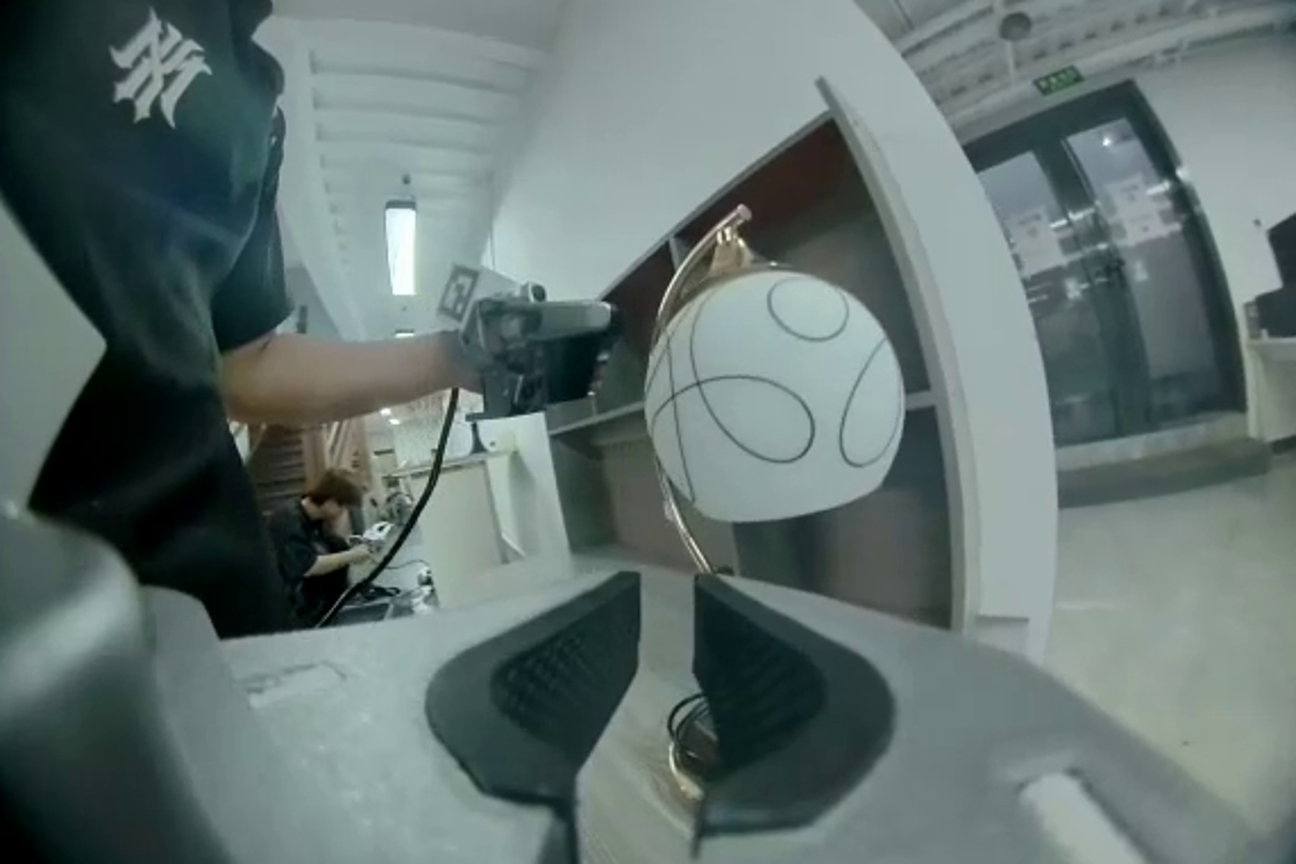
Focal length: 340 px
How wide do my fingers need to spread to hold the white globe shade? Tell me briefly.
roughly 10.9 cm
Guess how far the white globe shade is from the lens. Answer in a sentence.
Its depth is about 12.2 cm.
